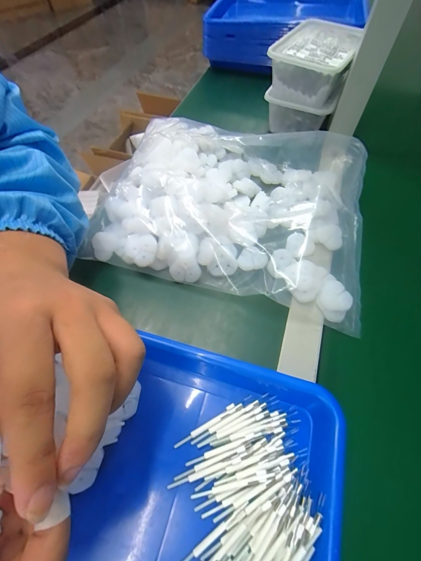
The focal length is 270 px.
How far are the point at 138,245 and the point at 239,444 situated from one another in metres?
0.235

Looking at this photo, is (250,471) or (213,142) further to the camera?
(213,142)

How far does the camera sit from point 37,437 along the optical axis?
0.126 m

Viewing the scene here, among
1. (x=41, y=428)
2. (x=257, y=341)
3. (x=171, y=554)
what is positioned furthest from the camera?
(x=257, y=341)

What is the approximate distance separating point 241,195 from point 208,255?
0.386ft

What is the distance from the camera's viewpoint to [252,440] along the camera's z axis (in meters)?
0.238

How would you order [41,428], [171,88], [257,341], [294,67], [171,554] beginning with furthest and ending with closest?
[171,88] > [294,67] > [257,341] > [171,554] > [41,428]

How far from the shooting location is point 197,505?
22.1 centimetres

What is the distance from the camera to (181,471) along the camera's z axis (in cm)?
23.4

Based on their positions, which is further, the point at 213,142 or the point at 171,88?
the point at 171,88

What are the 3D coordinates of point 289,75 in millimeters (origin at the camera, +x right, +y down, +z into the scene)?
(120, -310, 398)

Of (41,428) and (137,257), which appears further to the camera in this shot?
(137,257)

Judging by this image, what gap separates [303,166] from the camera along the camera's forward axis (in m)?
0.401

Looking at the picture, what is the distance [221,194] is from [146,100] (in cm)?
96.8

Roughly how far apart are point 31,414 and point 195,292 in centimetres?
21.8

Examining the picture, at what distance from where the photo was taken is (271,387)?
0.866 ft

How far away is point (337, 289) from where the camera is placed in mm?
309

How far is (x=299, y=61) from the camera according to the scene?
397 mm

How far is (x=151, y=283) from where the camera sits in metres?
0.333

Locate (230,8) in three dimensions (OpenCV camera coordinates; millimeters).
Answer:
(47, -656, 635)

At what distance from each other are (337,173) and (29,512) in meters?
0.473

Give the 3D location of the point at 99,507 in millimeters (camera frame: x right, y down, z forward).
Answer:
(-90, 184, 224)

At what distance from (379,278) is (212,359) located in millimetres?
715
